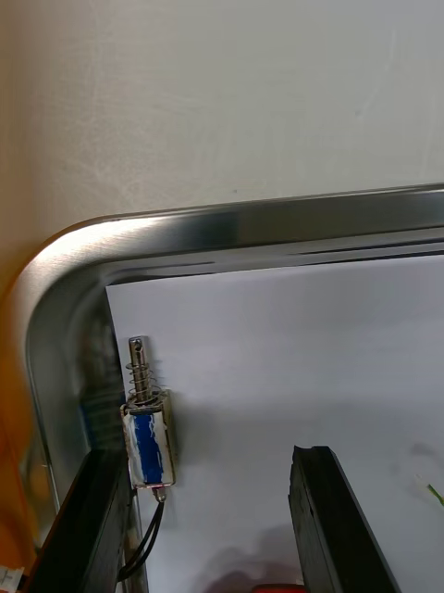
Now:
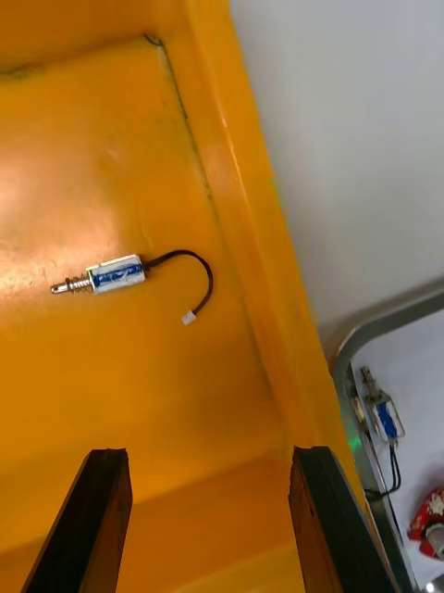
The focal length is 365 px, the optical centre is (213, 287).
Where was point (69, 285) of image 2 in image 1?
out of view
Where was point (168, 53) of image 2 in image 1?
out of view
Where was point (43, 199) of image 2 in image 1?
out of view
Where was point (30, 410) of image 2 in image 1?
out of view
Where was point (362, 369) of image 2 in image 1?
[131, 340]
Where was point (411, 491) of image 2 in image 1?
[189, 583]
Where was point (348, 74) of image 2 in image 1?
out of view
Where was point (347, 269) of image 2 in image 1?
[145, 143]
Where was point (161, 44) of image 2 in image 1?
out of view
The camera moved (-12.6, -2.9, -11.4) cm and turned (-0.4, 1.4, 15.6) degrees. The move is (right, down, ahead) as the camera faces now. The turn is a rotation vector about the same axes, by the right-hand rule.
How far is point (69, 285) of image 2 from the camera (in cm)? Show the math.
In image 1: out of view, so can't triangulate
Estimated depth ~ 21.0 cm
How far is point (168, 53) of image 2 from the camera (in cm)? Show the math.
In image 1: out of view, so can't triangulate
Estimated depth ~ 20.0 cm
